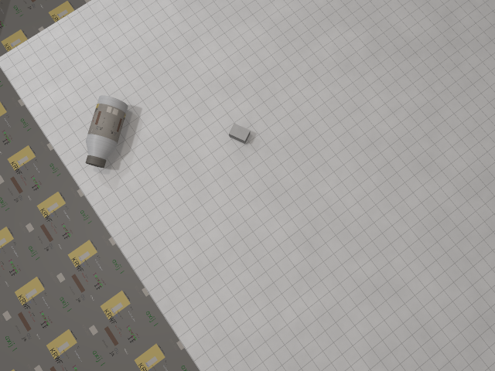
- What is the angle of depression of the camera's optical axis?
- 81°
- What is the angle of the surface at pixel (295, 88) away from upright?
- 90°
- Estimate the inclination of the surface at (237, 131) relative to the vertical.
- 89°
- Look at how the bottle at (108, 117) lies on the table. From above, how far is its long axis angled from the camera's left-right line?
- 78°
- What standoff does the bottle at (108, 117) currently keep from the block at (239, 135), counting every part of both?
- 18.4 cm
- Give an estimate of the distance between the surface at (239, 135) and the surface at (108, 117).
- 22.0 cm
